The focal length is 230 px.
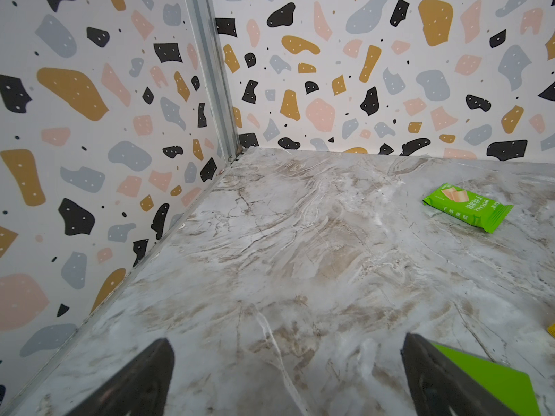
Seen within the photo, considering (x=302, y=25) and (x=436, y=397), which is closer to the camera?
(x=436, y=397)

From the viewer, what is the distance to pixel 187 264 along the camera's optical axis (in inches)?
10.96

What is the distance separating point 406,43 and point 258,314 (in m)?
0.430

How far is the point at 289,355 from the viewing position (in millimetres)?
188

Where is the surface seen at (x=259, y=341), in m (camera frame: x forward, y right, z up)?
(0.200, -0.015, -0.109)

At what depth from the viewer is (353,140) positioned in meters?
0.475

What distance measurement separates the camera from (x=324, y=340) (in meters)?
0.193

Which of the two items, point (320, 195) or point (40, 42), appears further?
point (320, 195)

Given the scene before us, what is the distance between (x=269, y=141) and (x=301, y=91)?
0.123m

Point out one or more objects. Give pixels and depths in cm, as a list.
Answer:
- dark green bar [493, 378]: 14.5 cm

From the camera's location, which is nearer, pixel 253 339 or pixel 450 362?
pixel 450 362

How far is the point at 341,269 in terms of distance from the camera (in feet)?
0.813

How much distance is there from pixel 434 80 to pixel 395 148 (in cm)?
11.8

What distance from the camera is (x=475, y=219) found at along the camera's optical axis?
266mm

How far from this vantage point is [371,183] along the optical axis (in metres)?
0.367

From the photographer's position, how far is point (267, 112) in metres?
0.498

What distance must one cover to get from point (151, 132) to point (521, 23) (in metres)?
0.548

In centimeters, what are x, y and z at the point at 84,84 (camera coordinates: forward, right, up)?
(27.9, -21.5, 12.9)
